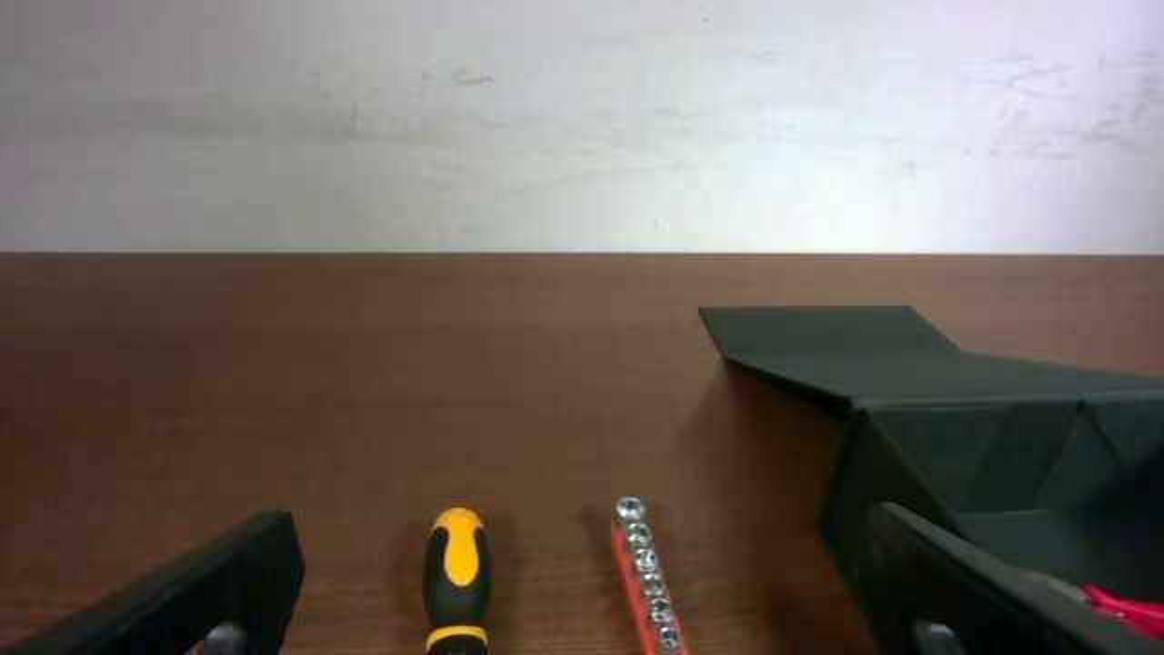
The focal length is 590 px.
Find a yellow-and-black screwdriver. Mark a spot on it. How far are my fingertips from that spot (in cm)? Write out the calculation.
Where the fingertips would meet: at (579, 538), depth ≈ 9.5 cm
Yellow-and-black screwdriver: at (459, 579), depth ≈ 25.4 cm
Forward = object depth - fingertip depth = 25.4 - 9.5 = 15.9 cm
Right of the fingertips ≈ -5.4 cm
Down from the fingertips ≈ 7.4 cm
Total distance = sqrt(forward^2 + right^2 + down^2) = sqrt(15.9^2 + (-5.4)^2 + 7.4^2) = 18.4 cm
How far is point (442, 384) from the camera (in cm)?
42.9
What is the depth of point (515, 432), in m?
0.388
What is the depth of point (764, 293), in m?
0.576
